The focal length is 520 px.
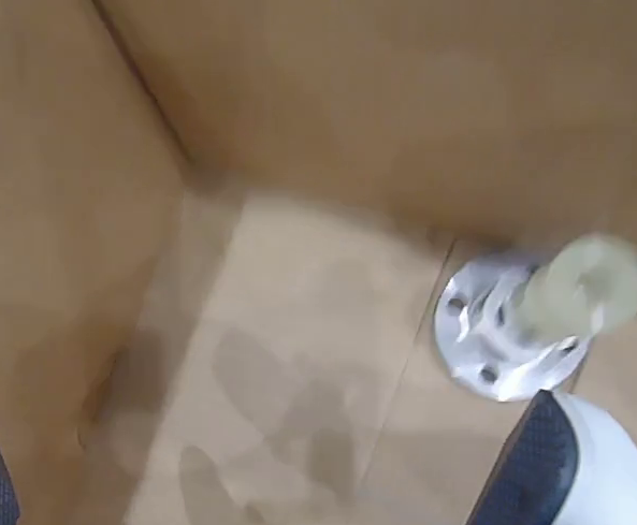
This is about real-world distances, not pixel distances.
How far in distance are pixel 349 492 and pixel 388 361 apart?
0.186 ft

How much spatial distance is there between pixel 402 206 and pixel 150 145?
98mm

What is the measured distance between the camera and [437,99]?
144mm

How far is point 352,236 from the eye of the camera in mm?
229

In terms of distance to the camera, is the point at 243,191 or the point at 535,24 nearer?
the point at 535,24

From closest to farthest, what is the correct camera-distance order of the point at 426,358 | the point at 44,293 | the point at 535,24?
the point at 535,24
the point at 44,293
the point at 426,358

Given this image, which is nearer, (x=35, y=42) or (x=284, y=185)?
(x=35, y=42)

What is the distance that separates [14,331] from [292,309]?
0.11m

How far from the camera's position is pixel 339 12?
0.399ft

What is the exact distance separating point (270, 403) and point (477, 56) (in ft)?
0.49

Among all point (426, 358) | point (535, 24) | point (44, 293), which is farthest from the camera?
point (426, 358)

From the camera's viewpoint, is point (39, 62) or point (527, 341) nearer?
point (39, 62)

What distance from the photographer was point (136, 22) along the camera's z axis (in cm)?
14.8

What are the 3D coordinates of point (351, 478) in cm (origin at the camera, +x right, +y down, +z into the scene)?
(1.4, 9.1, 20.7)

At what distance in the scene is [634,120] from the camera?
13.2 cm

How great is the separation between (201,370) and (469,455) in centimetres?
11.6

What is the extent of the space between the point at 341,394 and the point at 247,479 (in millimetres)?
54

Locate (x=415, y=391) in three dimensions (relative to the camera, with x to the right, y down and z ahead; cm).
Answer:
(3.9, 5.5, 21.3)

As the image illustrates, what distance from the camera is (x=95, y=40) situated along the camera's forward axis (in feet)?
0.49

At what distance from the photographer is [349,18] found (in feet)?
0.40

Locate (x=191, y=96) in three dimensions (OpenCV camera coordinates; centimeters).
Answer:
(-4.2, -5.3, 17.7)

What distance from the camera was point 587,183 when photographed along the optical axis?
0.16 m

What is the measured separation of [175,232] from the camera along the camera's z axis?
230 mm
